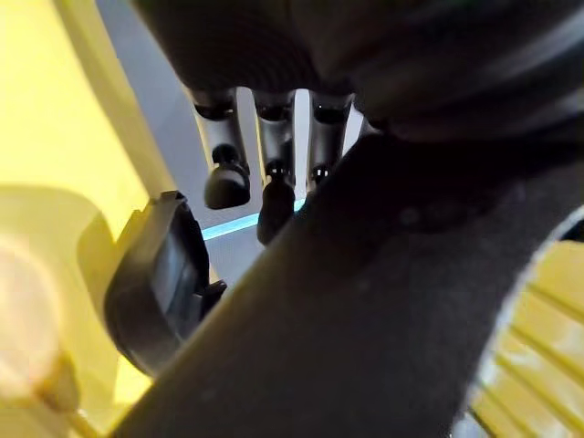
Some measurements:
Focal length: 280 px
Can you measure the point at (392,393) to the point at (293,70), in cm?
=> 6.6 centimetres
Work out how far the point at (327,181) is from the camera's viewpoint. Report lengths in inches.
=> About 2.8 inches.
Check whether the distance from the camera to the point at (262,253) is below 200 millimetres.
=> yes
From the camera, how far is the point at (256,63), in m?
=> About 0.065 metres from the camera.
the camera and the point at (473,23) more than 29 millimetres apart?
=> yes
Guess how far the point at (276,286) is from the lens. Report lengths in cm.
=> Depth: 5.7 centimetres.
